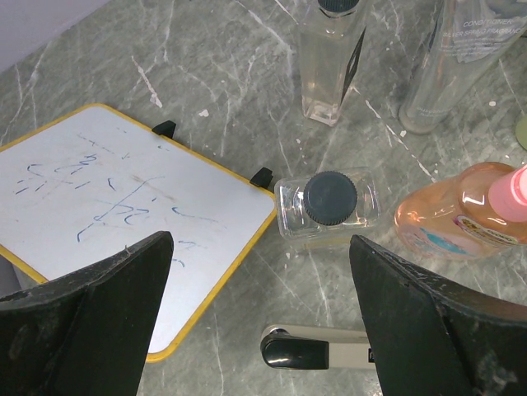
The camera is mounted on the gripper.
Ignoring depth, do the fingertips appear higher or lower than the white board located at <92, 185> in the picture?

Lower.

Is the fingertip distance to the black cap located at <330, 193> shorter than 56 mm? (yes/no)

No.

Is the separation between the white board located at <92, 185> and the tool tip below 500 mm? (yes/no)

Yes.

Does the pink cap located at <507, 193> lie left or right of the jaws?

right

